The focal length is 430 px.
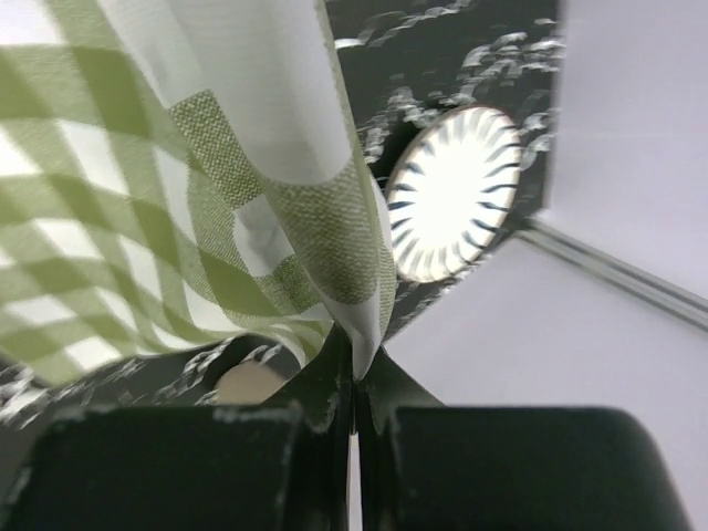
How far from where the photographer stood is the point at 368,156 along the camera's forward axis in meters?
0.390

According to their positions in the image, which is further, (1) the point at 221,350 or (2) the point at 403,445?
(1) the point at 221,350

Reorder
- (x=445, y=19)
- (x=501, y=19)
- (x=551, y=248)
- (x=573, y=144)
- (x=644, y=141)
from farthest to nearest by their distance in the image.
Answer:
(x=551, y=248) > (x=573, y=144) > (x=644, y=141) > (x=501, y=19) > (x=445, y=19)

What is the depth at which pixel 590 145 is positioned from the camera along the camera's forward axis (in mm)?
535

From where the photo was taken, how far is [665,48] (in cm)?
41.1

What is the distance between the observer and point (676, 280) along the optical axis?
547 mm

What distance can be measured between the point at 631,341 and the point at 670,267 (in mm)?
108

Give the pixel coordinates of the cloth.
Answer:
(167, 221)

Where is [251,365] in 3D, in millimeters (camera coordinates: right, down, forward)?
(-102, 91, 414)

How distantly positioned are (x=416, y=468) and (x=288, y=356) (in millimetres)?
432

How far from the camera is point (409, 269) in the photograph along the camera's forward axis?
0.486 m

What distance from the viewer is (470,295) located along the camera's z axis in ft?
2.075

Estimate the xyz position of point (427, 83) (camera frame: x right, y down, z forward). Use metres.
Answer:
(0.063, -0.170, 0.392)

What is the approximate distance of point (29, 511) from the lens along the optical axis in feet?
0.097

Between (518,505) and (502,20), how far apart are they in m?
0.476

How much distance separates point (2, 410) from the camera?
0.298 meters

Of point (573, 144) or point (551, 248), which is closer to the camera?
point (573, 144)

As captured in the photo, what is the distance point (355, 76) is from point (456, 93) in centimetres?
12.6
